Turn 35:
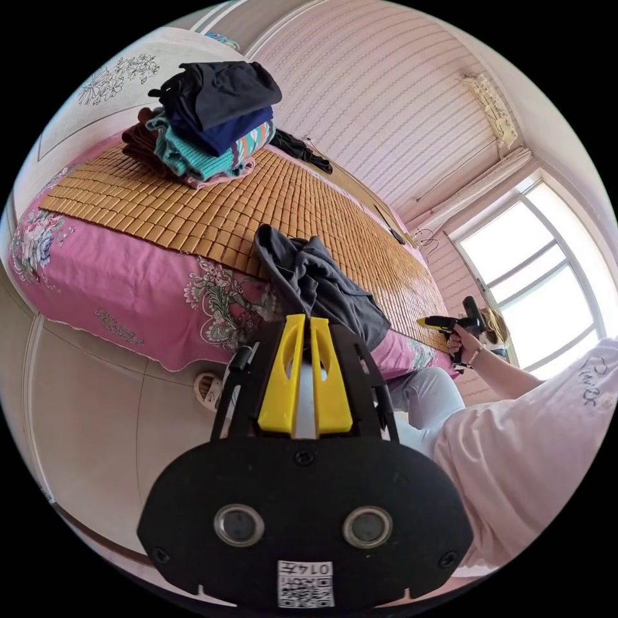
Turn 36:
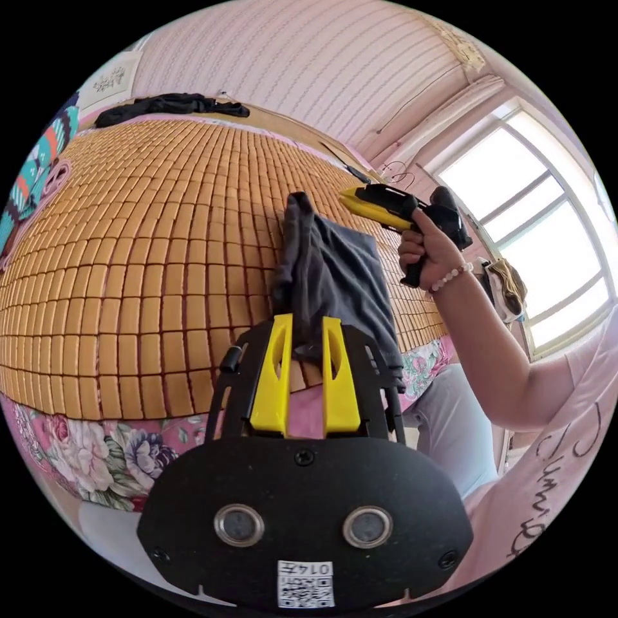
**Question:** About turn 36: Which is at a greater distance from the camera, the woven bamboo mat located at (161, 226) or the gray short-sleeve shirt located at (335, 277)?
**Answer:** I think the gray short-sleeve shirt.

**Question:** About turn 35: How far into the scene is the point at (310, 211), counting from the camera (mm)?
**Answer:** That's 526 millimetres.

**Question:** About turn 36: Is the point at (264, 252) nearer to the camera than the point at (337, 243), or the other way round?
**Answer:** The point at (264, 252) is nearer the lens.

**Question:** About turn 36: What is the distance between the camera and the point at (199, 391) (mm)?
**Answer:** I'd estimate 131 millimetres.

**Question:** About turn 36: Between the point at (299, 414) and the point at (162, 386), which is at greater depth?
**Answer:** That's the point at (299, 414).

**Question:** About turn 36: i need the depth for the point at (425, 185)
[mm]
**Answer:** Depth: 1259 millimetres.

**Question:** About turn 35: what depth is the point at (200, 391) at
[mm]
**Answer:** That's 522 millimetres.

